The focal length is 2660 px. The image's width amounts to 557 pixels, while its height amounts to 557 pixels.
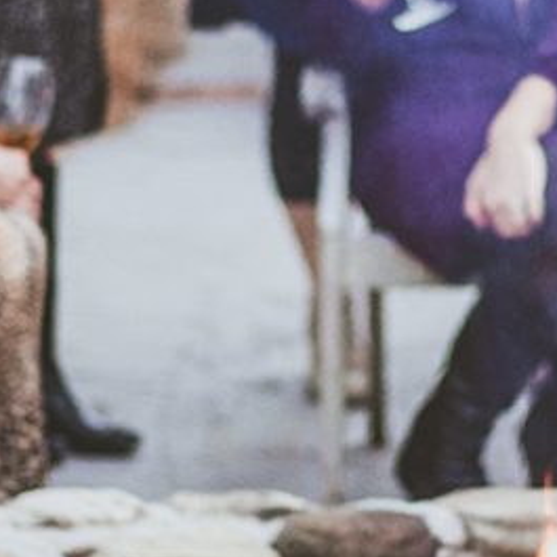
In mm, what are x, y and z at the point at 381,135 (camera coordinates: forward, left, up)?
(4250, -165, 229)

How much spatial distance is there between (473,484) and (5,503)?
2.55 ft

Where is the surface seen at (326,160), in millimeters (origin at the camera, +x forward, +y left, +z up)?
(4275, -78, 189)

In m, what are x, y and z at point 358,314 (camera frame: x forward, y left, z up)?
(4.97, -0.15, -0.07)

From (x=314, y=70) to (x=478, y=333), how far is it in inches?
21.6

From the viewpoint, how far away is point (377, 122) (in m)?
4.28

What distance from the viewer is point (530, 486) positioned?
14.0 ft

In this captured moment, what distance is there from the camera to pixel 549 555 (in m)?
3.28

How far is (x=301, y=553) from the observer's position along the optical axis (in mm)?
3626

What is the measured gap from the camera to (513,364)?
415cm

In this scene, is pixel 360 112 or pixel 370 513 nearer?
pixel 370 513

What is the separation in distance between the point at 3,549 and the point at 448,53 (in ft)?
3.96

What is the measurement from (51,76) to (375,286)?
62 cm

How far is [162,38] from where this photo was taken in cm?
797

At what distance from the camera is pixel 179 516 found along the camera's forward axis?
3.76m

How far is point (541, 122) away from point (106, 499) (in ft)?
3.05

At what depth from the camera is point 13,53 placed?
4.42 m

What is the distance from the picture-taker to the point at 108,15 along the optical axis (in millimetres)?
7674

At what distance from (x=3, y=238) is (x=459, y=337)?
78 centimetres

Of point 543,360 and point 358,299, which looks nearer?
point 543,360
